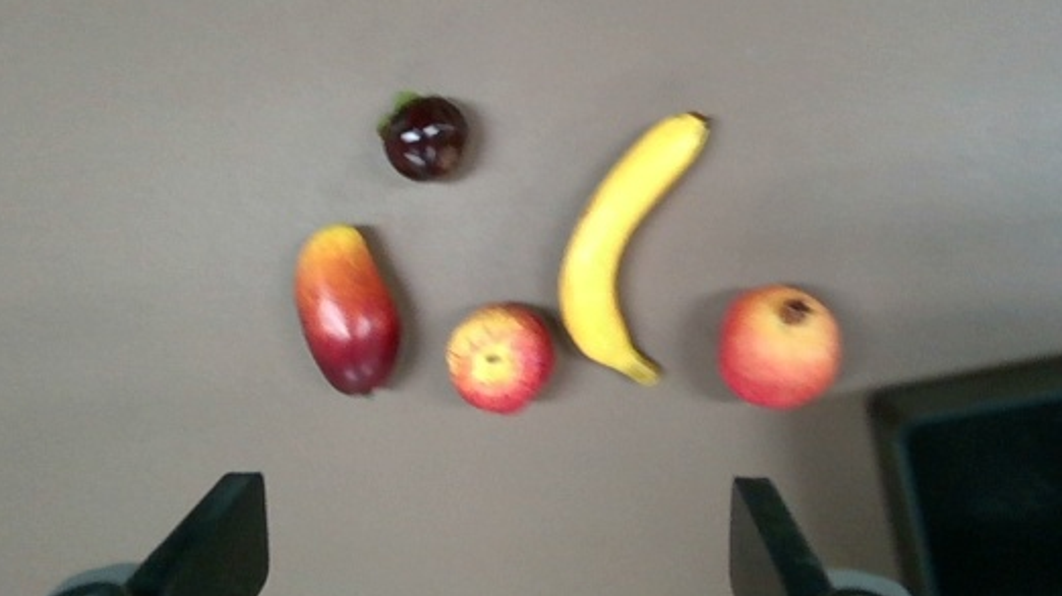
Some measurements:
Operator: Measured from the camera's view, what's the offset of the banana located at column 611, row 253 from the apple located at column 501, row 359 in left/right, up/down and forward/back?
a) left: 7.3 cm, down: 6.9 cm and forward: 1.8 cm b) right: 7.3 cm, up: 6.9 cm and forward: 1.8 cm c) left: 7.3 cm, up: 6.9 cm and forward: 1.8 cm d) right: 7.3 cm, down: 6.9 cm and forward: 1.8 cm
Robot: b) right: 7.3 cm, up: 6.9 cm and forward: 1.8 cm
Operator: Does the apple measure narrower than 10 cm?
a) No b) Yes
Robot: b) Yes
